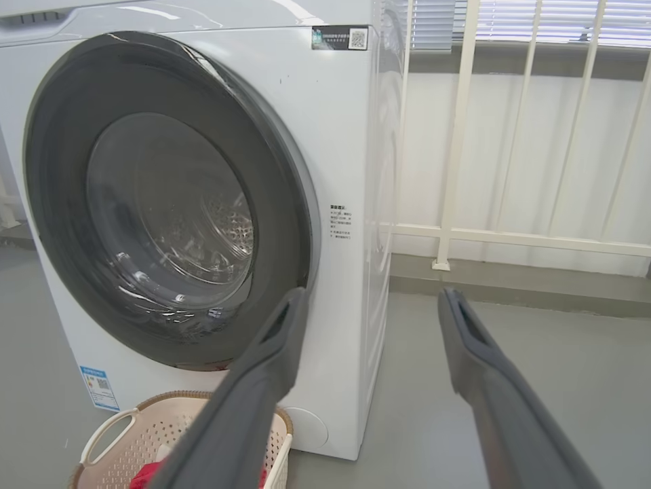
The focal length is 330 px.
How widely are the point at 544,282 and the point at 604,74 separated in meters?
0.718

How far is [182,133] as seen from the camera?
18.36 inches

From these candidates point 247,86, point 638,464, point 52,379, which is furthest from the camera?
point 52,379

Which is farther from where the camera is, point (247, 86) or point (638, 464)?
point (638, 464)

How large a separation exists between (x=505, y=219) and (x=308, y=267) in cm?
103.8

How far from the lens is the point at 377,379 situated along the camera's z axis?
797 mm

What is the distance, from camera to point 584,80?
956 mm

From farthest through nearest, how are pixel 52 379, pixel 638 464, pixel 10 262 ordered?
pixel 10 262, pixel 52 379, pixel 638 464

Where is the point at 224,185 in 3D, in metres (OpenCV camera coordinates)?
(-0.142, -0.083, 0.486)

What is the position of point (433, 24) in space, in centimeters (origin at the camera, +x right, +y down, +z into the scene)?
(34.4, -70.7, 102.6)

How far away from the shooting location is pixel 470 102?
1.092m

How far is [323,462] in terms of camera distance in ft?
1.998

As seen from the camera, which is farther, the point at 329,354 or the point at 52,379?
the point at 52,379

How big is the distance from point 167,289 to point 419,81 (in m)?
0.989

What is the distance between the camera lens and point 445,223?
1.169m

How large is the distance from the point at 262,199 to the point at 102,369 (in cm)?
53.0

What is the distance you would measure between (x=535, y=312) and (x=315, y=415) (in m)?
0.895

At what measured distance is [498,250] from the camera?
128.6 centimetres

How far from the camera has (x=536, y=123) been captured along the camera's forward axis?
1.060 metres

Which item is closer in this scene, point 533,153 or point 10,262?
point 533,153

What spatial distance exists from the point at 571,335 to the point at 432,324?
42.5cm

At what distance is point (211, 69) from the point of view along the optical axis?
0.379 m

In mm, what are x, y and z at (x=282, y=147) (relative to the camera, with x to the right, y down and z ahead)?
(-50, -112, 391)
